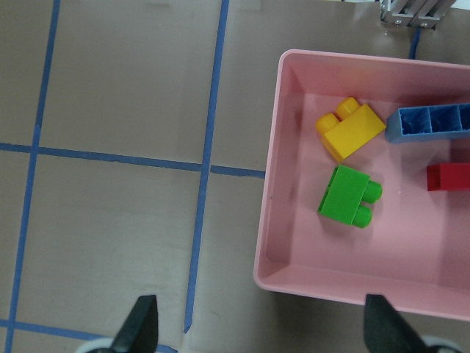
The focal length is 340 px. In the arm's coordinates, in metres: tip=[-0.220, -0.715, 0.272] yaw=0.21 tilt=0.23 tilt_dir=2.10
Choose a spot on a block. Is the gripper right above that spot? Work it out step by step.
Block: pixel (349, 187)
Going straight down, the gripper lands at: (265, 251)
Offset right in the picture ≈ 0.099 m
Offset up in the picture ≈ 0.069 m
Picture right, in the arm's axes = (cos(yaw), sin(yaw)) = (cos(0.21), sin(0.21)) = (0.978, 0.208)
Picture up, in the arm's axes = (-sin(yaw), cos(yaw)) = (-0.208, 0.978)
Move = offset right × picture right + offset up × picture up = 0.099 × (0.978, 0.208) + 0.069 × (-0.208, 0.978) = (0.082, 0.088) m
Target = tip + move = (-0.220, -0.715) + (0.082, 0.088) = (-0.138, -0.627) m
Length of the move = √(0.082² + 0.088²) = 0.120 m
Lined up (within 0.02 m)? 0.120 ≥ 0.02, so no
